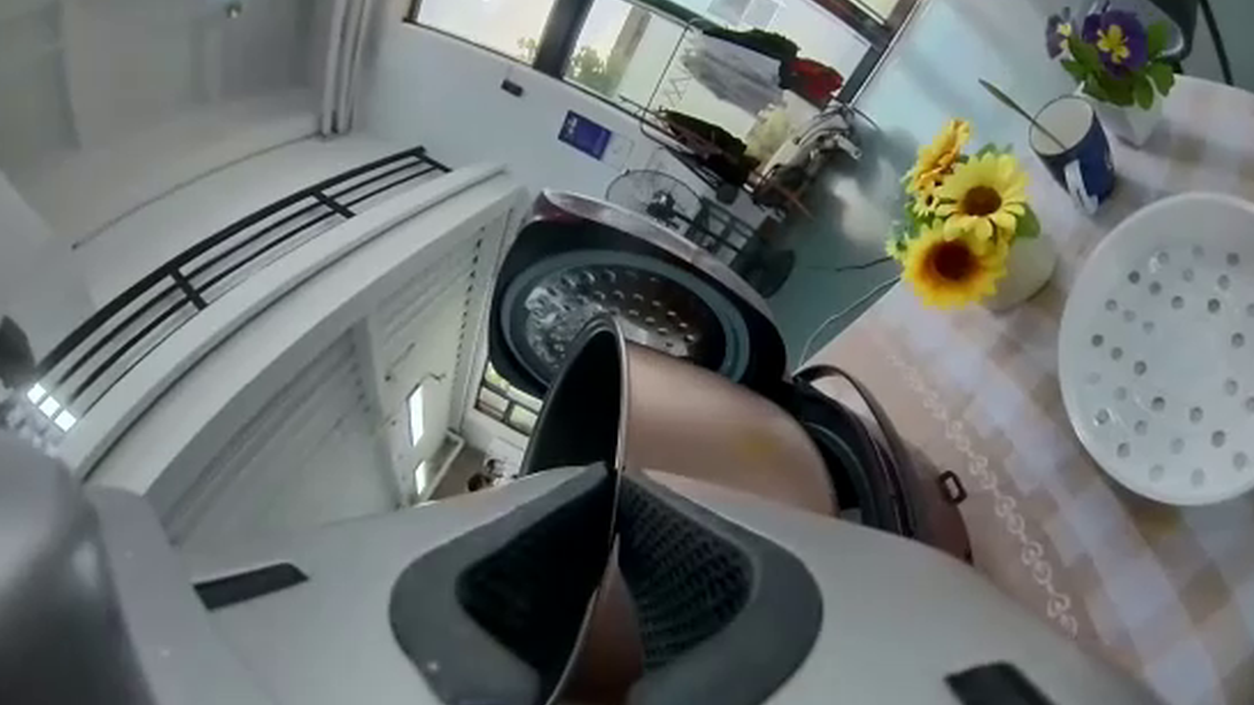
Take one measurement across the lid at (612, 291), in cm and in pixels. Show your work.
True size ≈ 21.0 cm
Endpoints: (495, 295), (752, 287)
Size in pixels = √((752 - 495)² + (295 - 287)²) = 257 px
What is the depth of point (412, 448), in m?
3.98
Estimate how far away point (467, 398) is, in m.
5.81
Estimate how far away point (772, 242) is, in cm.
279.6
